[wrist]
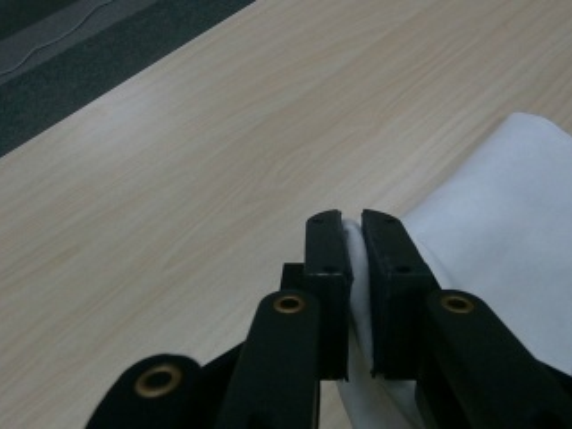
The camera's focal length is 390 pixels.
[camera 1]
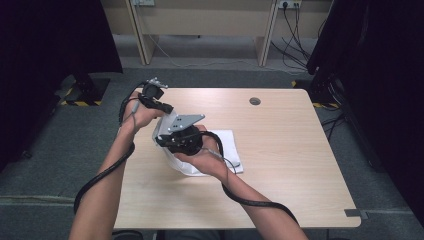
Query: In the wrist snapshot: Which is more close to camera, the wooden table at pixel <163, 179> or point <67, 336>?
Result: point <67, 336>
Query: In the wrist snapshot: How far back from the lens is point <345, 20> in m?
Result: 0.356 meters
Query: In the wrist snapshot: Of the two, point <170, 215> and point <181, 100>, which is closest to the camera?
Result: point <170, 215>
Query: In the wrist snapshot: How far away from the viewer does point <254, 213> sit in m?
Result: 0.283 meters
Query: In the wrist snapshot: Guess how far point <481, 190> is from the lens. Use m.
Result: 0.257 meters
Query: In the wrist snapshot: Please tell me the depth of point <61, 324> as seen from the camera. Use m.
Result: 0.264 meters
